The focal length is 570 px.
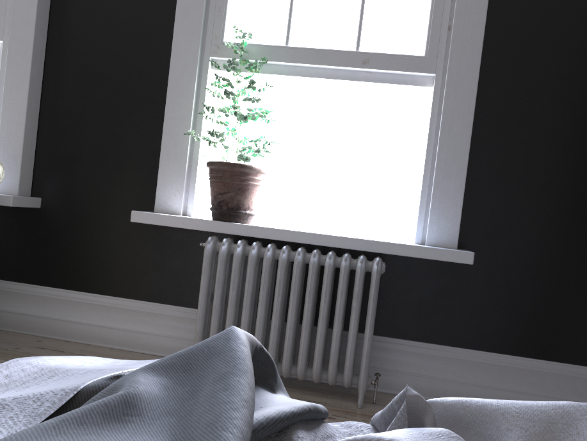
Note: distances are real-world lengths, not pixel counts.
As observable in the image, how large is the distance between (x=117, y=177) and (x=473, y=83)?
228 centimetres

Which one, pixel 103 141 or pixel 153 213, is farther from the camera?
pixel 103 141

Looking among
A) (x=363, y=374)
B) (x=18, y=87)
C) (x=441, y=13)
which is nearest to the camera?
(x=363, y=374)

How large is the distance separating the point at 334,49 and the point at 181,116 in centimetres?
102

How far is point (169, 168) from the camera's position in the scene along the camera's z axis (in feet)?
11.5

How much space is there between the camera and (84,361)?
3.49 feet

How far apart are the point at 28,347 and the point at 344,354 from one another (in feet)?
6.37

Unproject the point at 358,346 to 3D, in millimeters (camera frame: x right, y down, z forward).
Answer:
(398, 767, 3444)

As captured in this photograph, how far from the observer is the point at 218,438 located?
598 millimetres

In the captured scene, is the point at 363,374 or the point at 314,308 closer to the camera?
the point at 363,374

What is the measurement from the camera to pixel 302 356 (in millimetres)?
3128

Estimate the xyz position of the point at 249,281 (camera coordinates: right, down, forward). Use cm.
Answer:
(-25, 34, 318)

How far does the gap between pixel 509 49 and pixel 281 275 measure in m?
1.87

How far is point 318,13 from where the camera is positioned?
3.43m

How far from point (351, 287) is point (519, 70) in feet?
5.28

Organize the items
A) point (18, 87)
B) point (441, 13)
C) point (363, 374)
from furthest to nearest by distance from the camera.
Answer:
1. point (18, 87)
2. point (441, 13)
3. point (363, 374)

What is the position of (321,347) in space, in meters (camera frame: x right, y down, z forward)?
(0.16, 0.70, 3.12)

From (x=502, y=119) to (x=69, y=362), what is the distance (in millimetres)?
2956

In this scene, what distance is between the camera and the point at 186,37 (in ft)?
11.5

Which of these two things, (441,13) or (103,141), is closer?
(441,13)

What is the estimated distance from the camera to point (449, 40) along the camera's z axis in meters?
3.30

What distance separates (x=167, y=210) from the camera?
3.52 metres

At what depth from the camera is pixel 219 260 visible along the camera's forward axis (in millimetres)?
3203
